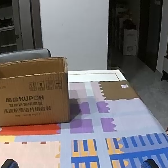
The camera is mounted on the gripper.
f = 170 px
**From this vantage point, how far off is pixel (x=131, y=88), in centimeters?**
67.8cm

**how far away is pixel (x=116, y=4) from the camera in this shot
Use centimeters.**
385.1cm

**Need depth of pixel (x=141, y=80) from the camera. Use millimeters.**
2581mm

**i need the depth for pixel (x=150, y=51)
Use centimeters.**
308.9cm

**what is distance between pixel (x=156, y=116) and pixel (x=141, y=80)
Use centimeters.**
96.4cm

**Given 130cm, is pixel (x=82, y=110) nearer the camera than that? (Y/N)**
Y

